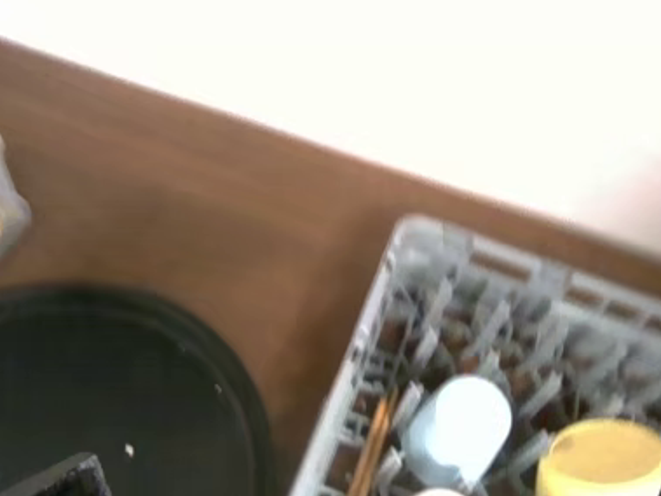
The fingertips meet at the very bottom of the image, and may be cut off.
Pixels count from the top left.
Check: the yellow bowl at (x=602, y=465) lies to the left of the end effector? (Y/N)

N

How much more forward travel do the fingers need to be level with the yellow bowl at (x=602, y=465)? Use mm.

Approx. 249 mm.

